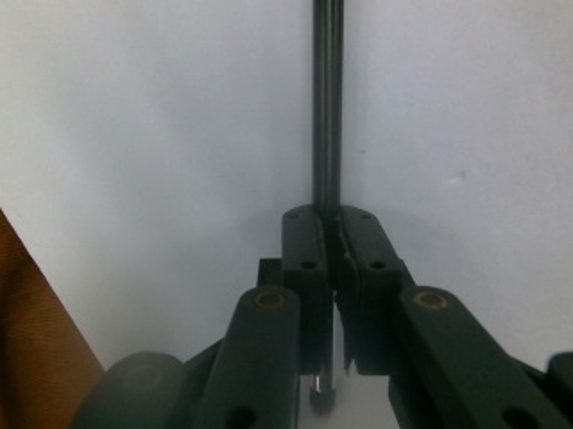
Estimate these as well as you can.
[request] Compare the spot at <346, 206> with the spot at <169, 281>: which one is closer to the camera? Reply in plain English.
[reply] Pretty sure it's the spot at <346, 206>.
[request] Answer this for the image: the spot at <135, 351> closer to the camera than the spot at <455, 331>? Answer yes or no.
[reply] No
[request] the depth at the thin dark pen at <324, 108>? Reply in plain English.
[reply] Its depth is about 9.9 centimeters.
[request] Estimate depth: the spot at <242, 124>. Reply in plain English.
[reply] The spot at <242, 124> sits about 10.7 centimeters away.
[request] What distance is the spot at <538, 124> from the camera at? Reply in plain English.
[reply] It's roughly 9.8 centimeters from the lens.
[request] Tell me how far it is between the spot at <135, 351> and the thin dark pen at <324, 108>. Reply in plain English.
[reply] My estimate is 9.6 centimeters.
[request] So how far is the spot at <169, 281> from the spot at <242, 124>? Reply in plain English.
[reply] It's about 5.2 centimeters.
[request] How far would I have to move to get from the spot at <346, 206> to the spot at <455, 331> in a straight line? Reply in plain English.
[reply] Estimated: 4.4 centimeters.
